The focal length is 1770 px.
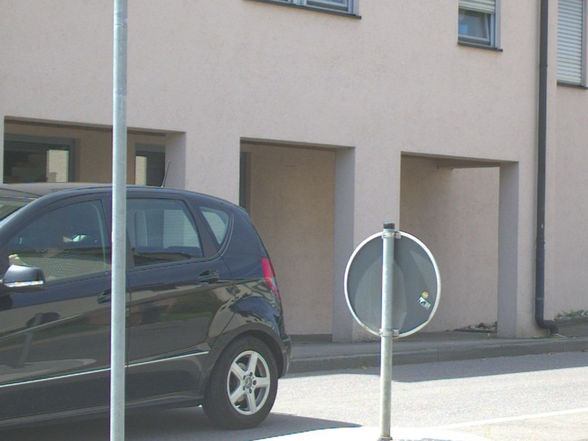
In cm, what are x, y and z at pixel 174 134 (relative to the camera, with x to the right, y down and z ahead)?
(-124, -89, 1846)

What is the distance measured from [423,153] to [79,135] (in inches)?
163

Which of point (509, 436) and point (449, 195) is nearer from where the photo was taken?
point (509, 436)

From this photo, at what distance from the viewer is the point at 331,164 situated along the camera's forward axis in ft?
73.2

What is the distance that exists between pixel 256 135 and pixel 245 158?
32 centimetres

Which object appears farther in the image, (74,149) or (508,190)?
(508,190)

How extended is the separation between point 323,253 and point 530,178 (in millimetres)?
2816

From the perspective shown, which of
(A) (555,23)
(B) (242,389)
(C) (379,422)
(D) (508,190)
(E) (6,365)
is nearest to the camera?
(E) (6,365)

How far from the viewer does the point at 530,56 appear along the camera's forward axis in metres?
22.3

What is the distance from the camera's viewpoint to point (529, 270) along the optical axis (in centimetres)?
2250

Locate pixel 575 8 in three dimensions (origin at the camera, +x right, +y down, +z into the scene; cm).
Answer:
(416, -311, 2607)

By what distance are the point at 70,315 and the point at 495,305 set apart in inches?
591

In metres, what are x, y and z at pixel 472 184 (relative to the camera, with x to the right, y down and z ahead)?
(2.46, -0.49, 24.31)

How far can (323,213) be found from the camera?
22.2 m

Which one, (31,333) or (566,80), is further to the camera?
(566,80)

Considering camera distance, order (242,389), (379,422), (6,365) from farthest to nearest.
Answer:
(379,422) → (242,389) → (6,365)

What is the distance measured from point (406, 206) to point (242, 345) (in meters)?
9.49

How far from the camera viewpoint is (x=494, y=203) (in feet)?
80.7

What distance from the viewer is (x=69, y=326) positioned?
10.1m

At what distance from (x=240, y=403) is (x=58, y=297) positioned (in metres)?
1.67

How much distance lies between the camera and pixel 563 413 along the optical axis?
42.3ft

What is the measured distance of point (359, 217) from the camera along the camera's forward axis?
2038 cm

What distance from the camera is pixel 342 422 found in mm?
12098
